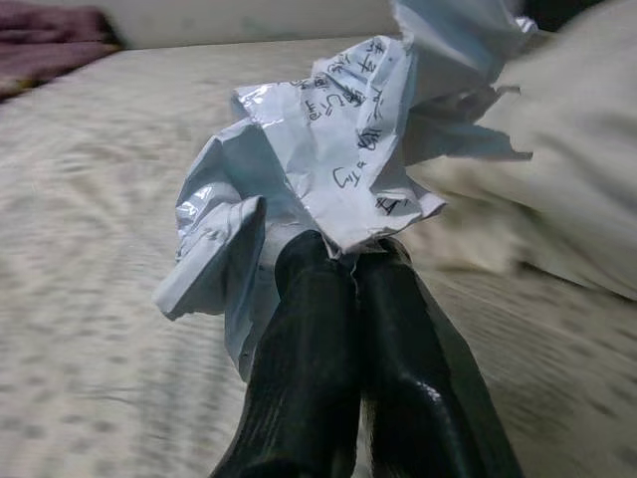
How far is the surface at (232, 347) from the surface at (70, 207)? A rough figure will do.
34 centimetres
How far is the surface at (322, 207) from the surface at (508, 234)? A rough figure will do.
20 centimetres
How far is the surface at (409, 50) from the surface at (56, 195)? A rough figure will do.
42 centimetres
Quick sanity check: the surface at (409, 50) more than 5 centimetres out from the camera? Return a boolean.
true
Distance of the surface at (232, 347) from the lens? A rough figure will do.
11 centimetres
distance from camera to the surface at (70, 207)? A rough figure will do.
38 centimetres
